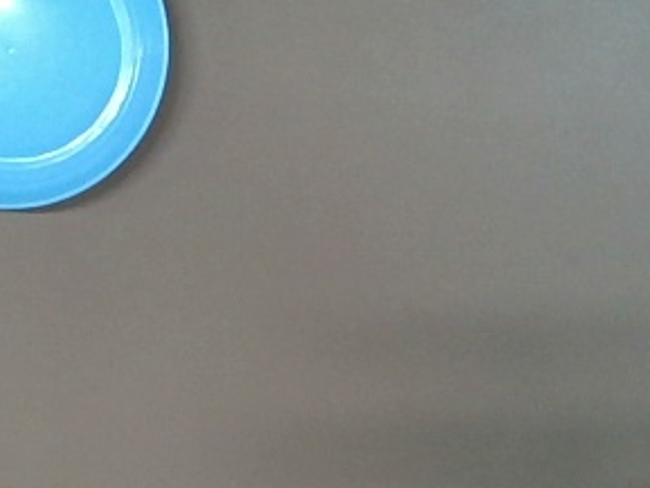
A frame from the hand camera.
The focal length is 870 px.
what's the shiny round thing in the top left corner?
a blue plate
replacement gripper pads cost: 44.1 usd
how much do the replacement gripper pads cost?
the replacement gripper pads cost 44.1 usd.
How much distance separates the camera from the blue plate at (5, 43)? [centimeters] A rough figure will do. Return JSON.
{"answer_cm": 52}
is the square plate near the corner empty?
the plate is actually round, not square, and the part in view looks empty.
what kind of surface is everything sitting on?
it's a plain, smooth grayish-brown surface.
